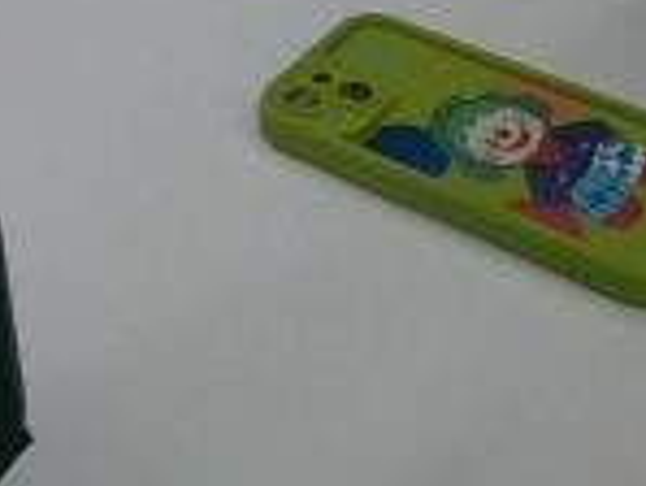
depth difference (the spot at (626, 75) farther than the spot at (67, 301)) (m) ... 0.08
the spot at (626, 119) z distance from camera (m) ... 0.31
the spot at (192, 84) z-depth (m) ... 0.34
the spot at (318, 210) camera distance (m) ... 0.30
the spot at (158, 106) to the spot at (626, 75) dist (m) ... 0.17
